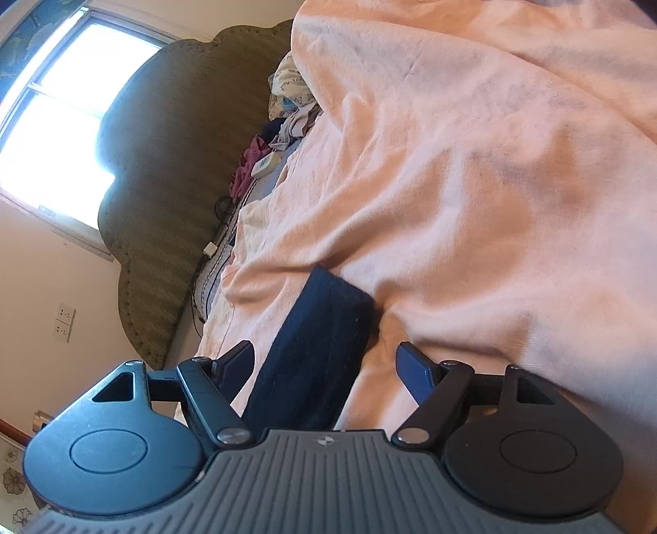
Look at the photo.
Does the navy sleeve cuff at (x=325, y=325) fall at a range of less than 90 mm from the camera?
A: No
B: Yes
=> A
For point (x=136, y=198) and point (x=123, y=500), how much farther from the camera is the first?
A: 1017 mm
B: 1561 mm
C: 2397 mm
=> A
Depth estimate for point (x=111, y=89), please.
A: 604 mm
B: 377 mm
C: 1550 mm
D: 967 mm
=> D
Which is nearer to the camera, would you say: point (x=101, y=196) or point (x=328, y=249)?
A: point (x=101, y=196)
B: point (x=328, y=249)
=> B
